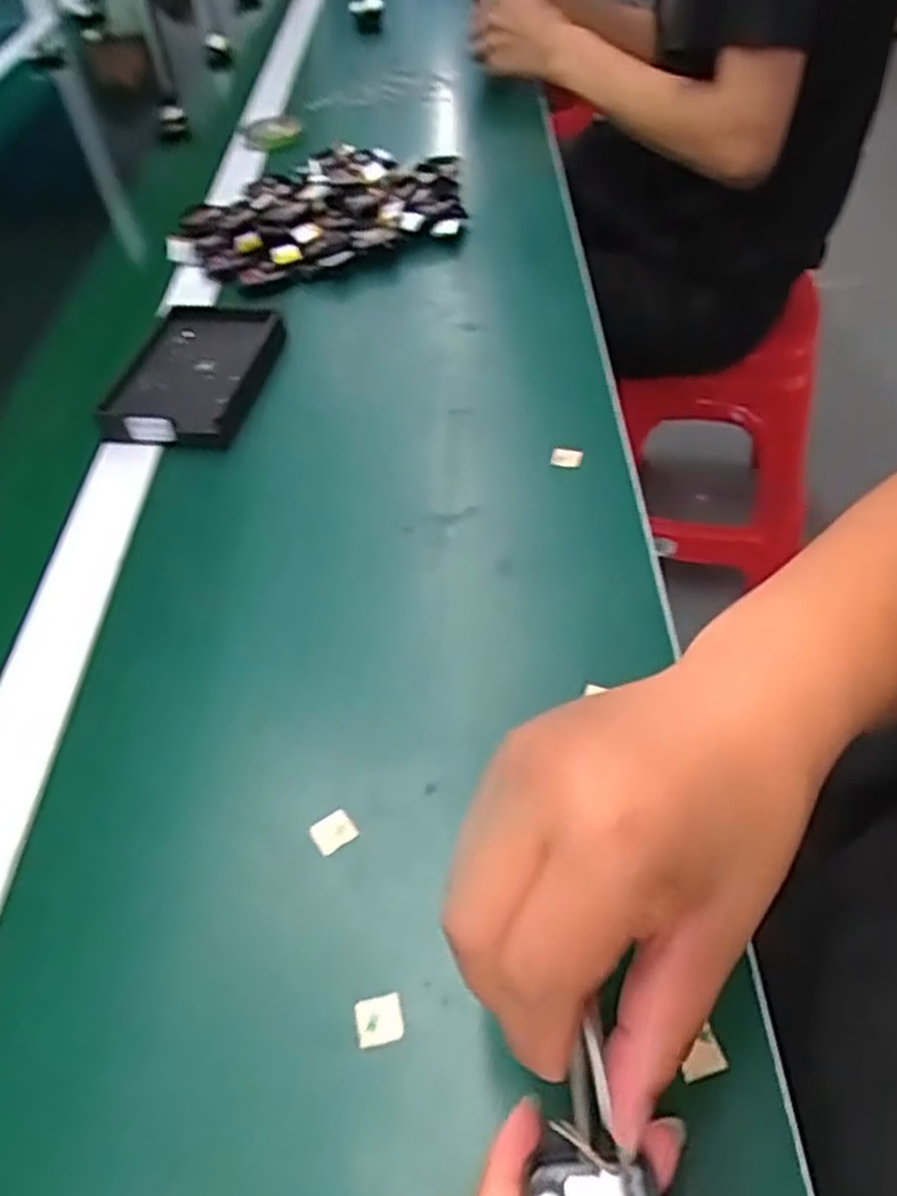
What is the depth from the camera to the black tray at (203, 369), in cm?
56.9
